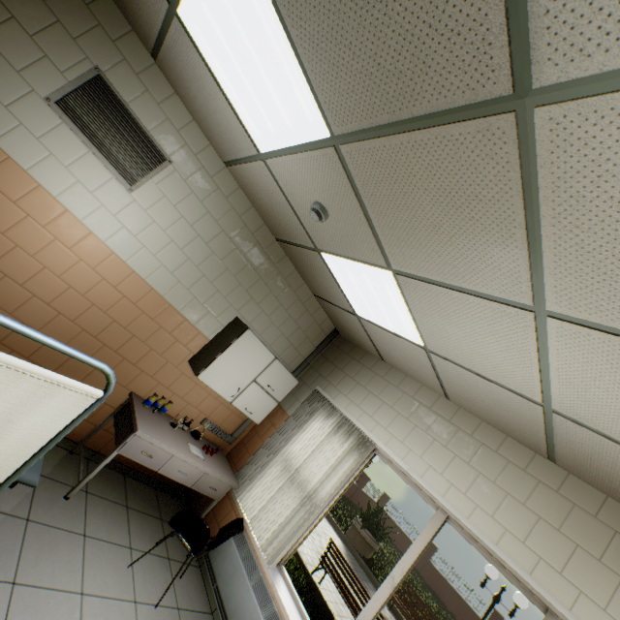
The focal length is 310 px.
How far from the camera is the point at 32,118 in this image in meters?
2.49

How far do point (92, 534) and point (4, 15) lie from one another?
4.21m

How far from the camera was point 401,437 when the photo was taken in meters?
3.48

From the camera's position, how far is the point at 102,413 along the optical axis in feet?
11.3

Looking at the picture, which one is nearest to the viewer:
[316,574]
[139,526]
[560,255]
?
[560,255]

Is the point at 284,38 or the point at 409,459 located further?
the point at 409,459

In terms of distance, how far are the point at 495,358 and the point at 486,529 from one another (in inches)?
62.6

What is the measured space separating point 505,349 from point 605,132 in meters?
1.41

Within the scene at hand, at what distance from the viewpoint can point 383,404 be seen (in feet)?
12.7

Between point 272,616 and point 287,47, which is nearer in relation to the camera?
point 287,47

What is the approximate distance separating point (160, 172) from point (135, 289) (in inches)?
47.5

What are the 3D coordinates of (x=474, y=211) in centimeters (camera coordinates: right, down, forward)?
(75, -45, 141)

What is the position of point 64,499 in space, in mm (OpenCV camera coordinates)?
(-2256, 1740, 2848)

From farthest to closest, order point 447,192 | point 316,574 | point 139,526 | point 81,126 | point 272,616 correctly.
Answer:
1. point 316,574
2. point 139,526
3. point 272,616
4. point 81,126
5. point 447,192

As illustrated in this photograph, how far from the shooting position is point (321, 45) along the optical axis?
4.50 ft

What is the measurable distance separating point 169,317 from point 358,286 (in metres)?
2.16

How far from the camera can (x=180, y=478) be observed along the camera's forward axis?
135 inches

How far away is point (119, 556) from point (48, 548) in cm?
67

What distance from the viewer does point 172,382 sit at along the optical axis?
3.78 m

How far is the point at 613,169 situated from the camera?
0.93 meters

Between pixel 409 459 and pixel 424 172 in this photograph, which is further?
pixel 409 459

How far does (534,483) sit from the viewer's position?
2666 millimetres

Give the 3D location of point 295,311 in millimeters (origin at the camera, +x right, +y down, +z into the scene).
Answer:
(-201, 21, 4445)
